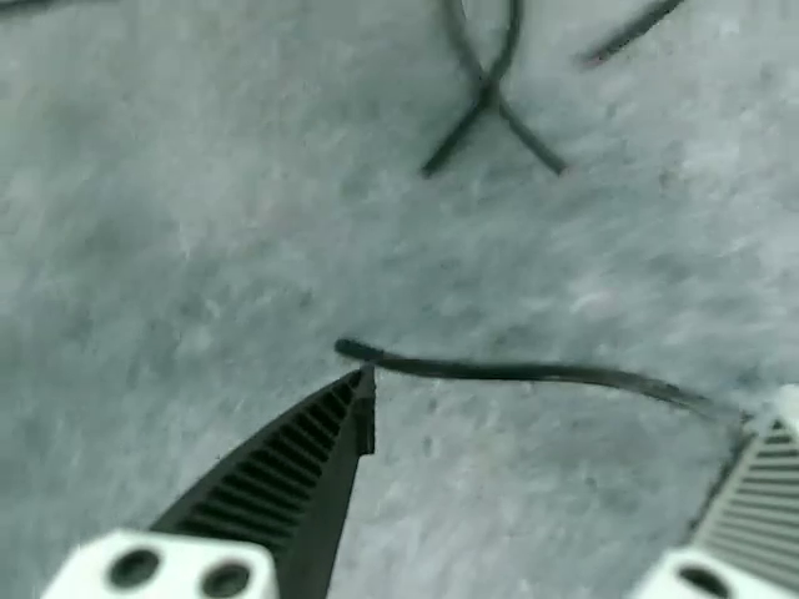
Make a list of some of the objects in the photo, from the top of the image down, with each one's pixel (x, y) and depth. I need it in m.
black cable piece: [627, 34]; 0.170 m
black cable piece: [488, 95]; 0.174 m
black cable piece: [658, 389]; 0.162 m

